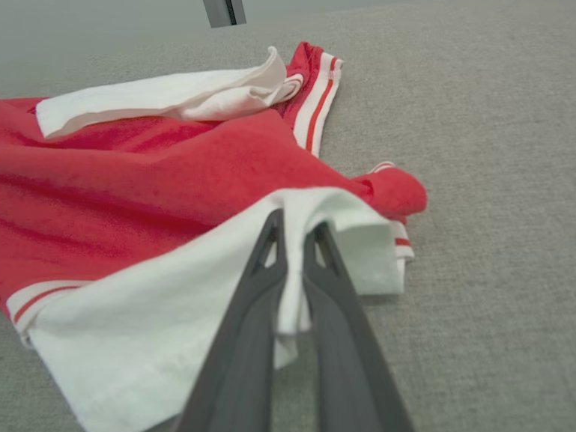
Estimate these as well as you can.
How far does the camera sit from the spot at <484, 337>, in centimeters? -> 13.4 centimeters.
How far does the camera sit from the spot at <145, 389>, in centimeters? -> 11.5 centimeters.
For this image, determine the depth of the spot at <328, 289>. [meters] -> 0.075 meters.
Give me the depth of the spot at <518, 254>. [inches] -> 5.9 inches.
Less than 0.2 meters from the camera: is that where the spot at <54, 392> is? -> Yes.
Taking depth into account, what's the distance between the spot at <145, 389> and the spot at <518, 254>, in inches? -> 5.8 inches.
